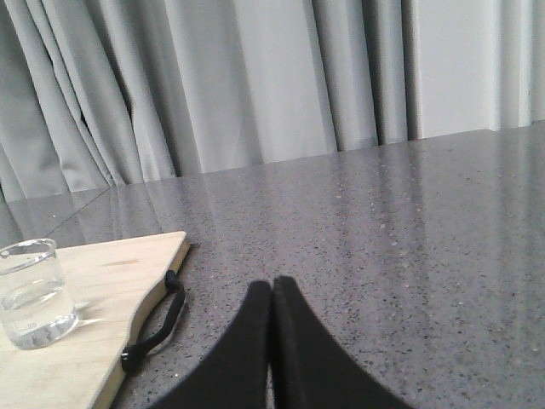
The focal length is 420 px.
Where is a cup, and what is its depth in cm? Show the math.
Location: (38, 314)
Edge pixels: (16, 244), (47, 344)
Size in the image = √((47 − 16)² + (344 − 244)²) = 105 px
Real size ≈ 7.5 cm
Distance = focal length × real size ÷ size in the image = 420 × 7.5 ÷ 105 = 30.0 cm
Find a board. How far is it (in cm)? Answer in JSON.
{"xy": [114, 277], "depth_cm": 36.4}
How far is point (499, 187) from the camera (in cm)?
46.0
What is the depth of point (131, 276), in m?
0.36
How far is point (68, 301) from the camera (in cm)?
29.6
